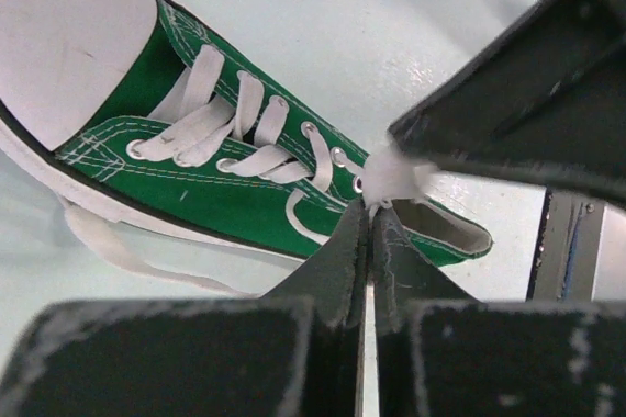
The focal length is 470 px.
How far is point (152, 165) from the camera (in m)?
0.19
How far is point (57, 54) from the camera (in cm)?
16.2
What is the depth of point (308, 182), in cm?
20.3
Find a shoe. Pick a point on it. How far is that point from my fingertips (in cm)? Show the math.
Where the fingertips would meet: at (371, 211), depth ≈ 14.9 cm
Shoe: at (118, 99), depth ≈ 17.4 cm
Ahead = object depth − fingertip depth = 17.4 − 14.9 = 2.5 cm
Right of the fingertips ≈ -9.4 cm
Down from the fingertips ≈ -3.8 cm
Total distance = √(ahead² + right² + down²) = √(2.5² + (-9.4)² + (-3.8)²) = 10.4 cm
